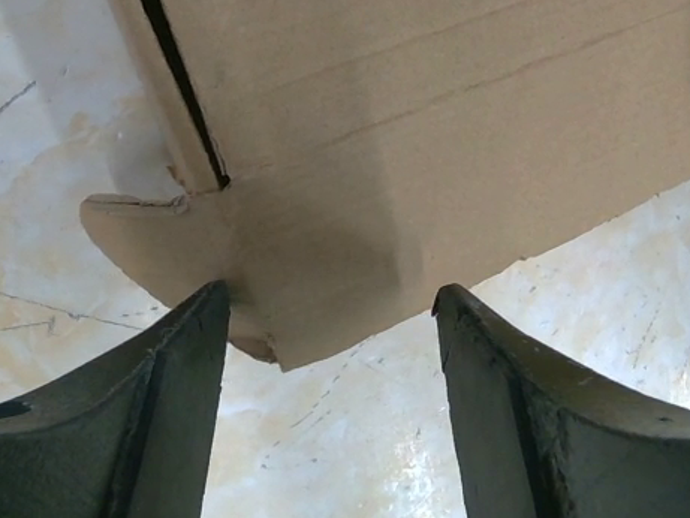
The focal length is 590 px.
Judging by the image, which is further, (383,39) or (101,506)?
(383,39)

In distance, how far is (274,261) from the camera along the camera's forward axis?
0.148m

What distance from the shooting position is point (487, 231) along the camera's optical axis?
6.72 inches

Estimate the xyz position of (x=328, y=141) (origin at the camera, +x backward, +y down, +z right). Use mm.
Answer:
(-143, -29, -4)

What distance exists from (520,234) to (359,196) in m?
0.056

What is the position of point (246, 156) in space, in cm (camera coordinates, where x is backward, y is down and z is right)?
(-13.6, -2.4, -2.3)

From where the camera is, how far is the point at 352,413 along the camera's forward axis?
24.2cm

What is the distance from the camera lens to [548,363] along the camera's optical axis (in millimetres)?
95

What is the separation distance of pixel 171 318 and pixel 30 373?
98 millimetres

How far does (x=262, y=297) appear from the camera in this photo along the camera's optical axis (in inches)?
5.93

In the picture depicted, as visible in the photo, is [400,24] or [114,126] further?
[114,126]

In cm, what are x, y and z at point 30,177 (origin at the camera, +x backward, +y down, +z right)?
(-17.2, -2.4, -9.4)

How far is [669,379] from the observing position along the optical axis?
321mm

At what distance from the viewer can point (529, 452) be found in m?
0.082

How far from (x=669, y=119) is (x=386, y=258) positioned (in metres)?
0.106

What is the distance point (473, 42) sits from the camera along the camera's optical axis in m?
0.149

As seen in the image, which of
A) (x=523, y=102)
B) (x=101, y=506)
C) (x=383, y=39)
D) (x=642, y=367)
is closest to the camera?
(x=101, y=506)

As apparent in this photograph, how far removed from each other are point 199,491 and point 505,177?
0.113 metres

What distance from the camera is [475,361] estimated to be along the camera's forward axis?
0.112 metres

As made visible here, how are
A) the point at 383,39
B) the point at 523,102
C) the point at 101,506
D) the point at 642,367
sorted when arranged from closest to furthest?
the point at 101,506 → the point at 383,39 → the point at 523,102 → the point at 642,367

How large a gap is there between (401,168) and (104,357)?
0.288 feet

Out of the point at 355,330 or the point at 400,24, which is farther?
the point at 355,330
